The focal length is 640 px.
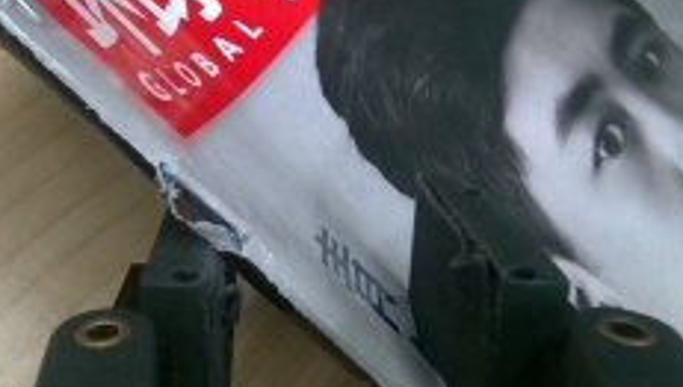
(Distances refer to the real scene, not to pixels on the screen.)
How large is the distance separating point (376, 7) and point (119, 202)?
0.262ft

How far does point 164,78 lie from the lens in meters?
0.131

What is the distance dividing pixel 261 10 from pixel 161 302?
9.8 cm

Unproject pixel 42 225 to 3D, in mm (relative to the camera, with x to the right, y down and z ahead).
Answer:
(-69, 7, 140)

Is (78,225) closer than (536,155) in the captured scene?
Yes

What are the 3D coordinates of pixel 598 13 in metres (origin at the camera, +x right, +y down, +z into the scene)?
(0.069, -0.049, 0.185)

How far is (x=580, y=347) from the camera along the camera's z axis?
0.229 feet

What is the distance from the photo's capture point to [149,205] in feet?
0.498

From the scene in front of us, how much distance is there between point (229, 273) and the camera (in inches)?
3.32

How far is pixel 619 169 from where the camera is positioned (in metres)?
0.169

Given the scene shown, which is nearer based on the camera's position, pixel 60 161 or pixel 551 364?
pixel 551 364

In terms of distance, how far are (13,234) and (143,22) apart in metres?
0.056

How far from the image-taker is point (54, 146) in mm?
148

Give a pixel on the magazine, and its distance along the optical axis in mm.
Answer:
(551, 60), 173 mm

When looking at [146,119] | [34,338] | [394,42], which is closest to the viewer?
[146,119]

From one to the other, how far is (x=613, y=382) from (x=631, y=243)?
0.359 ft

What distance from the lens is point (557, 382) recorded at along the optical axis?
0.078m

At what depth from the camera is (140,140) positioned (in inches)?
3.26
